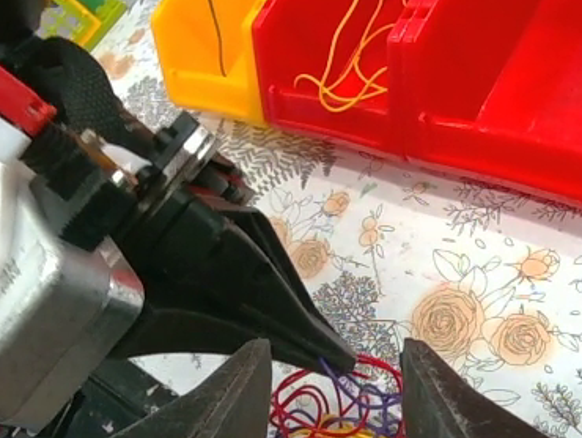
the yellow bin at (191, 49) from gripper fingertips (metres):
0.400
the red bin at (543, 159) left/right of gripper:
right
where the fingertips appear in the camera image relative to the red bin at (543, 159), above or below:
below
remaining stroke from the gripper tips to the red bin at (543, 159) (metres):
0.145
